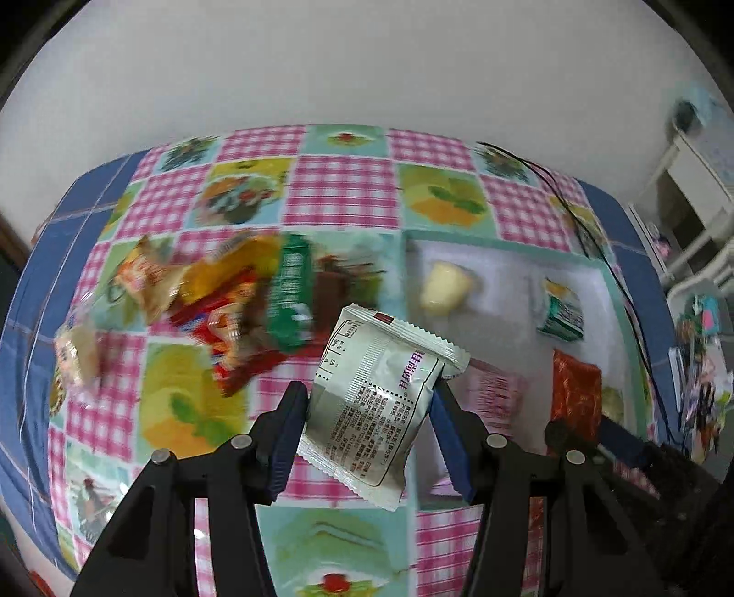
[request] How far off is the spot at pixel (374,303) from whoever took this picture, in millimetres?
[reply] It's 246 millimetres away.
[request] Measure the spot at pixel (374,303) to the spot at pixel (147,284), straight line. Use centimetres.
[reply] They're about 20.7 centimetres apart.
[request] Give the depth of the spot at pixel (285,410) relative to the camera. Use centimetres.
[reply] Roughly 9.2 centimetres.
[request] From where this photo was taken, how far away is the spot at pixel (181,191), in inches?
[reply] Depth: 11.2 inches.
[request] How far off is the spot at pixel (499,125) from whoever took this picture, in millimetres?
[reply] The camera is 346 millimetres from the spot at pixel (499,125).
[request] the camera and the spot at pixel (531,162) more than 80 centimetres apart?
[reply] No.
